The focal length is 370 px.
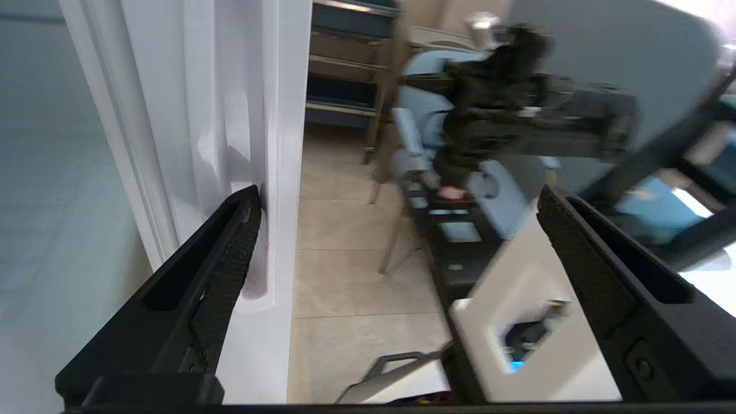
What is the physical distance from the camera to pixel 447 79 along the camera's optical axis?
541 mm

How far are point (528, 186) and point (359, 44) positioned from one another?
128.1cm

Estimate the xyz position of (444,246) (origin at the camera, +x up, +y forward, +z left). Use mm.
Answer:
(-60, 611, -124)

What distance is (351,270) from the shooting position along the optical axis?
5.440 feet

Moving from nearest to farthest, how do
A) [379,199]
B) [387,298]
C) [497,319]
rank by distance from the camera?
1. [497,319]
2. [387,298]
3. [379,199]

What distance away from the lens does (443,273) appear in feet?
1.878

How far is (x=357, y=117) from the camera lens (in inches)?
85.99

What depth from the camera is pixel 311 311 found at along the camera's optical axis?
1439mm

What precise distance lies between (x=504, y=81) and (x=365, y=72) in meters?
1.811

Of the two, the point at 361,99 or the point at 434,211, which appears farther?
the point at 361,99

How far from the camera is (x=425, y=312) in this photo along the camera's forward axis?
158.9 centimetres

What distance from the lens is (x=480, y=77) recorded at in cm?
54.2

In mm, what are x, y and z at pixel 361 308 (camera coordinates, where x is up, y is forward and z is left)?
(-403, 1524, 30)

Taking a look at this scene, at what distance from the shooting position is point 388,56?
201.5cm

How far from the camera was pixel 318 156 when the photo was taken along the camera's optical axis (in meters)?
2.216

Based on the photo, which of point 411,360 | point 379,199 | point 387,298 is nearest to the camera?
point 411,360

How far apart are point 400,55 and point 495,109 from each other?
58.76 inches

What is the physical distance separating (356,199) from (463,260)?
144.3 cm

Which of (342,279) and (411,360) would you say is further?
(342,279)

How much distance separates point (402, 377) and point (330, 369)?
0.335m

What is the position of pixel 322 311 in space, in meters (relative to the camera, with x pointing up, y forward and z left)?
(-0.397, 1.457, 0.182)

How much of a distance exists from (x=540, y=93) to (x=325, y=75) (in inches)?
72.32

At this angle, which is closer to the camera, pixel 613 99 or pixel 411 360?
pixel 613 99
